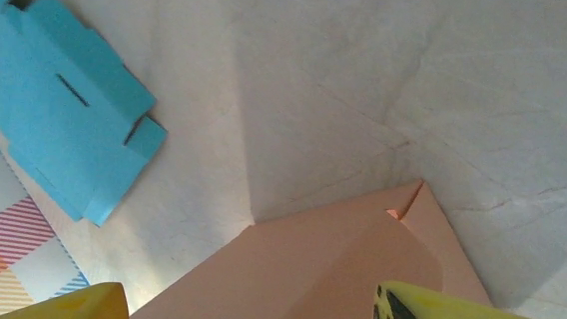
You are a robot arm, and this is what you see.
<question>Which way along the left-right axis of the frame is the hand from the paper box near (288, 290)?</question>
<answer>left</answer>
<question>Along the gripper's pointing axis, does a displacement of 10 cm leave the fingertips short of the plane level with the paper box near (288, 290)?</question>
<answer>no</answer>
